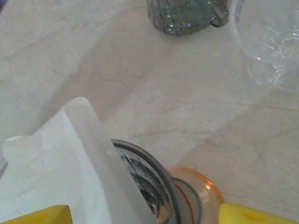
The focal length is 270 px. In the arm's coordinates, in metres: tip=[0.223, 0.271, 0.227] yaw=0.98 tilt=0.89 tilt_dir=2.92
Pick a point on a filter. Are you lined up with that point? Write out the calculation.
Filter: pixel (60, 177)
Spot straight below the gripper: (228, 217)
Error right in the image ≈ -0.063 m
Error up in the image ≈ 0.022 m
Image right, in the arm's axes = (cos(yaw), sin(yaw)) = (cos(0.98), sin(0.98)) = (0.557, 0.830)
Image up, in the arm's axes = (-sin(yaw), cos(yaw)) = (-0.830, 0.557)
Move = error right · image right + error up · image up = -0.063 · (0.557, 0.830) + 0.022 · (-0.830, 0.557) = (-0.053, -0.040) m
Goal = tip + move = (0.223, 0.271) + (-0.053, -0.040) = (0.170, 0.231) m
Distance to move = √((-0.053)² + (-0.040)²) = 0.066 m
Lined up (within 0.02 m)? 0.066 ≥ 0.02, so no
